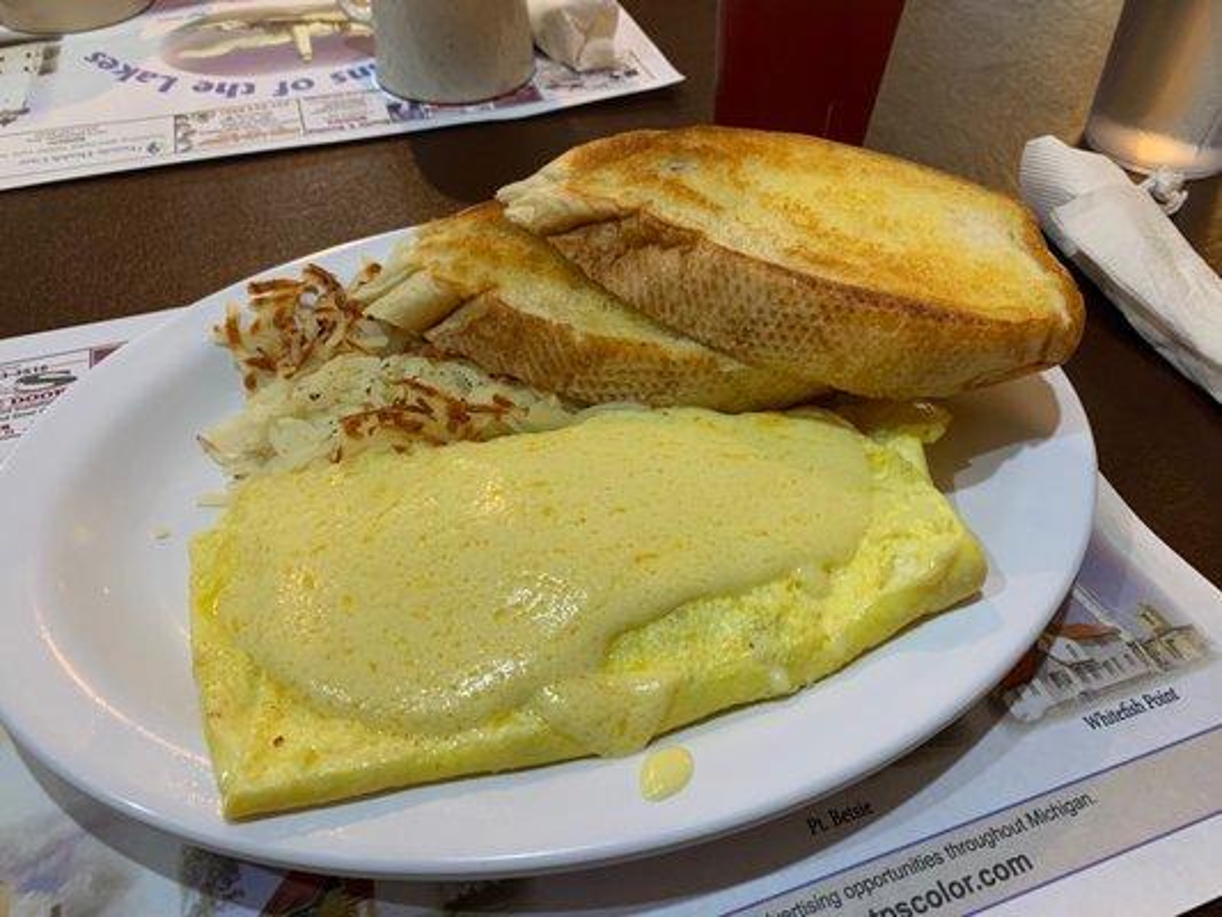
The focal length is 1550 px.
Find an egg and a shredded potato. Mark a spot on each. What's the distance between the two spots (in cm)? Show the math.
Egg: pixel (551, 594), depth ~ 36.1 cm
Shredded potato: pixel (351, 379), depth ~ 45.0 cm
Gap in the image plane ~ 8.2 cm
Depth gap = 45.0 - 36.1 = 8.9 cm
Straight-line distance = sqrt(gap in the image plane**2 + depth gap**2) = sqrt(8.2**2 + 8.9**2) = 12.1 cm
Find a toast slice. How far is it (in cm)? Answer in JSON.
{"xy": [810, 255], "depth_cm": 42.6}
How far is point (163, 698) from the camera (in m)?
0.366
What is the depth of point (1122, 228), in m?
0.510
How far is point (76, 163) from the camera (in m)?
0.596
